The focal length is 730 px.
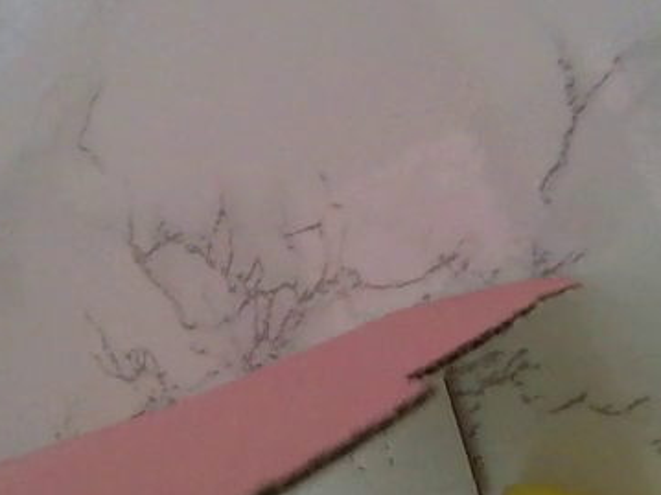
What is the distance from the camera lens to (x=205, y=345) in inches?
5.27

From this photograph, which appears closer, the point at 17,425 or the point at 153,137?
the point at 153,137

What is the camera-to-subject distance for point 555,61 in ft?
0.291

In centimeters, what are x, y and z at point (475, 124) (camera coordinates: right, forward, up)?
(1.9, 9.6, 1.6)

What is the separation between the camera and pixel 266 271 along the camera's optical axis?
0.123m

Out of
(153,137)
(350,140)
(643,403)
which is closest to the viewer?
(643,403)

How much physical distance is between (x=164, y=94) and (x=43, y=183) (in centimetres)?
4.9

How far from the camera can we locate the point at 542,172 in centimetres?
9.1

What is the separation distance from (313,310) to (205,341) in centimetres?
2.8

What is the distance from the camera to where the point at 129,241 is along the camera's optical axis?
0.484 feet

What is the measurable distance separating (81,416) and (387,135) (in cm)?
10.2

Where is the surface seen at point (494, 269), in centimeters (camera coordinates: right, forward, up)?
(2.2, 9.6, -0.3)

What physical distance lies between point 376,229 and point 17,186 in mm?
108

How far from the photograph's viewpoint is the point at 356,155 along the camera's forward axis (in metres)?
0.109

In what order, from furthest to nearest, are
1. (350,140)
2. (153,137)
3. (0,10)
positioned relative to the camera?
(0,10) > (153,137) > (350,140)

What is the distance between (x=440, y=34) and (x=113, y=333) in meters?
0.095

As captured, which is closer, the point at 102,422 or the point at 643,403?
the point at 643,403

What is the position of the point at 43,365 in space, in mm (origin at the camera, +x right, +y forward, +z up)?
(-68, 173, -28)

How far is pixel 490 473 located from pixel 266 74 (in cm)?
7.1

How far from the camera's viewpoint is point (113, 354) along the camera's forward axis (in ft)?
0.504

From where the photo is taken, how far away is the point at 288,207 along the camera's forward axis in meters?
0.119

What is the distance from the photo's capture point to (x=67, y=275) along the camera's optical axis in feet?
0.538

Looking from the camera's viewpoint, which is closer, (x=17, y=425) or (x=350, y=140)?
(x=350, y=140)
